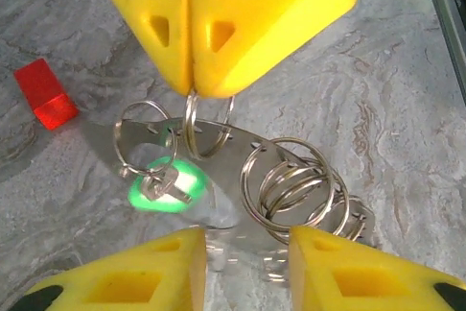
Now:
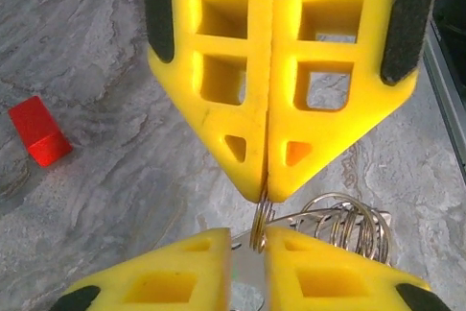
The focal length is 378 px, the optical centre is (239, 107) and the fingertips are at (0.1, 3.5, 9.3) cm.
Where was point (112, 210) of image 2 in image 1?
[119, 173]
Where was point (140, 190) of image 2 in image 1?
[147, 154]
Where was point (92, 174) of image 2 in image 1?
[99, 137]
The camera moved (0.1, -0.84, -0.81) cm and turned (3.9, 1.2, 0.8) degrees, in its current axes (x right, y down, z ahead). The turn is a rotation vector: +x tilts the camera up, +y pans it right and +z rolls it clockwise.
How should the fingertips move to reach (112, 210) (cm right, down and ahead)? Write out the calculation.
Same point in image 1: (119, 173)
Lens distortion: small
Corrected for the turn = (119, 173) rotated by (-3.9, -1.2, -0.8) degrees = (110, 202)
Disparity in y = 202 - 210 = -8 px, too small to triangulate
Depth: about 29.7 cm
Right of the camera: about -10.1 cm
Down from the camera: about 8.2 cm
From the fingertips = (right, down, depth) - fingertips = (-10.1, 8.2, 29.7) - (0.1, 3.5, 9.3) = (-10.2, 4.7, 20.4) cm
Is that point where the fingertips would close? no
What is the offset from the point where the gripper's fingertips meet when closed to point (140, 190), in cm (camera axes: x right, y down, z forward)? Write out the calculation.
Same point in image 1: (147, 154)
Lens distortion: small
Corrected for the turn = (147, 154) rotated by (-3.9, -1.2, -0.8) degrees = (138, 182)
Disparity in y = 182 - 190 = -8 px, too small to triangulate
Depth: about 30.7 cm
Right of the camera = (x - centre x) * depth / focal length = (140 - 239) * 30.7 / 378 = -8.0 cm
Down from the camera = (y - centre y) * depth / focal length = (190 - 107) * 30.7 / 378 = 6.7 cm
From the fingertips = (right, down, depth) - fingertips = (-8.0, 6.7, 30.7) - (0.1, 3.5, 9.3) = (-8.1, 3.2, 21.4) cm
Is that point where the fingertips would close? no
